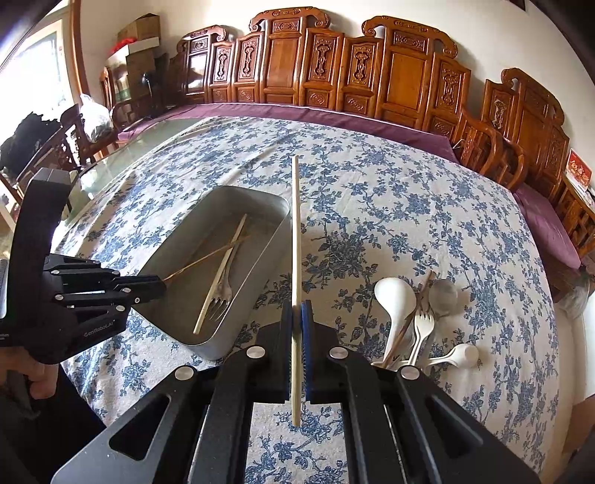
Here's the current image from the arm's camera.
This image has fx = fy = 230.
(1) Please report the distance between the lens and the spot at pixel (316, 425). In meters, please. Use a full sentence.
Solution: Along the camera's viewing axis, the spot at pixel (316, 425) is 0.169 meters out.
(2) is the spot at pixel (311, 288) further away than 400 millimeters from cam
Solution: no
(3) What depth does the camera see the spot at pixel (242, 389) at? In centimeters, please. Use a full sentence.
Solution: In camera coordinates, the spot at pixel (242, 389) has a depth of 6.0 centimeters.
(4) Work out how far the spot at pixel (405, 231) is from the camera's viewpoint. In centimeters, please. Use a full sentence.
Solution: In camera coordinates, the spot at pixel (405, 231) has a depth of 32.9 centimeters.
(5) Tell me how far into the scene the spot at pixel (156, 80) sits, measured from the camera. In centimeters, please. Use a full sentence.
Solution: The camera is separated from the spot at pixel (156, 80) by 114.3 centimeters.
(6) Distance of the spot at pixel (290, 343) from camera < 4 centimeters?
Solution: no
